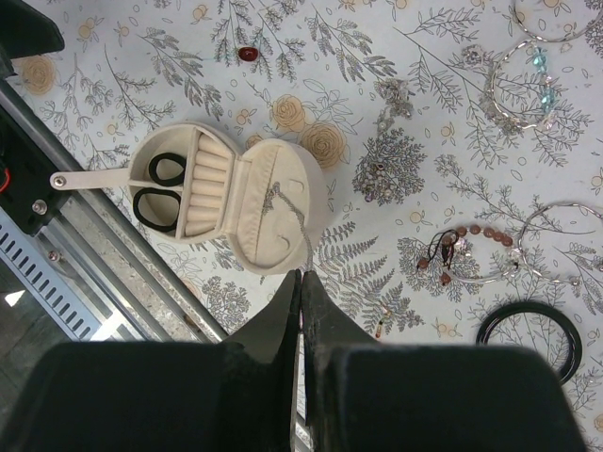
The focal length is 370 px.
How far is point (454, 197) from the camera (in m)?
0.30
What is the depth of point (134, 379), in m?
0.03
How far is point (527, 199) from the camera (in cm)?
28.7
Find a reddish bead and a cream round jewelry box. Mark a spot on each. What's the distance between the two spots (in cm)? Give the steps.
Reddish bead: at (248, 54), depth ≈ 30.9 cm
Cream round jewelry box: at (227, 184), depth ≈ 29.9 cm
Offset across the image ≈ 11.2 cm
Depth offset = 30.9 - 29.9 = 1.0 cm
Straight-line distance = sqrt(offset across the image^2 + depth offset^2) = sqrt(11.2^2 + 1.0^2) = 11.2 cm
